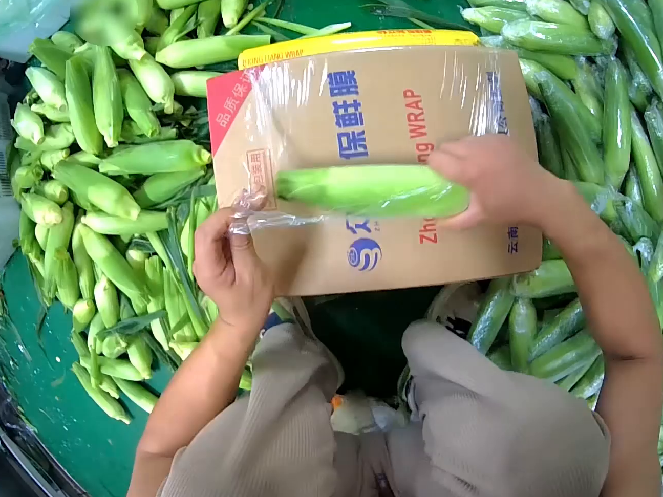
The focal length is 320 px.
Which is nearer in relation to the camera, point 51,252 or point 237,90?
point 237,90

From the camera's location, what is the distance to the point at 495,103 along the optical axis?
0.330 metres

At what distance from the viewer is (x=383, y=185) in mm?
299

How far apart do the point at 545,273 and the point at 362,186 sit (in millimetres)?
340

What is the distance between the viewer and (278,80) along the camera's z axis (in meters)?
0.342

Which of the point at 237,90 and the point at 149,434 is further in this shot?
the point at 237,90

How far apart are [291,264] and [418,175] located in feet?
0.620

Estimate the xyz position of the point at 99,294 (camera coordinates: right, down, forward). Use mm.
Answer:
(-498, 105, 542)

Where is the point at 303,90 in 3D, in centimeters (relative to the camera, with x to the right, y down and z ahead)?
(-2.9, -19.0, 34.5)

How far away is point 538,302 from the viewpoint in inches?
18.41

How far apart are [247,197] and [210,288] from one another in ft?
0.293

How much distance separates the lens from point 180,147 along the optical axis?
18.96 inches

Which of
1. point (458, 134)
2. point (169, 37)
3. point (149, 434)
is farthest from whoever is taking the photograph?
point (169, 37)

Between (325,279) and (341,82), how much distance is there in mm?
242

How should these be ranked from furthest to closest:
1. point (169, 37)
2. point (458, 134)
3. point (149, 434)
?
point (169, 37) → point (458, 134) → point (149, 434)

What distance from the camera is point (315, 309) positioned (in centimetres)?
60.7

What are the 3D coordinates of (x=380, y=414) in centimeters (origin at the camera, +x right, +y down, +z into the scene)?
(10.4, 32.5, 55.4)

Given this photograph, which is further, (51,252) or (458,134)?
(51,252)

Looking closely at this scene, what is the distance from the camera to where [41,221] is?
426mm

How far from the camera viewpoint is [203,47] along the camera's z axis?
0.452 metres

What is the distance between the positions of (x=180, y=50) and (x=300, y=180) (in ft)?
1.311

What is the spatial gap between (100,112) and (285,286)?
1.509ft

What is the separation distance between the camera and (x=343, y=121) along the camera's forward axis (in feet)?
1.156
